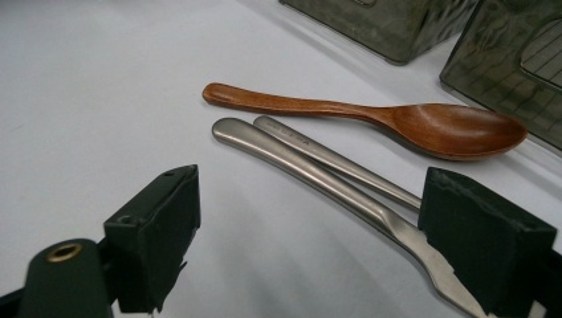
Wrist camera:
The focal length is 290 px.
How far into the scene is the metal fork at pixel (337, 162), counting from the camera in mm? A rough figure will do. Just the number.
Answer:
153
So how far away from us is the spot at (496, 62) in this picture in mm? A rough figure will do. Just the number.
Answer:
163
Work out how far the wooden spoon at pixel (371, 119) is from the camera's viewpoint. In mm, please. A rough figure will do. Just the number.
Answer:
167
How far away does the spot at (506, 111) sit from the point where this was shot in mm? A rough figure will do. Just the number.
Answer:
171
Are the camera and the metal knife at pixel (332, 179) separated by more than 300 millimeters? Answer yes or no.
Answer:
no
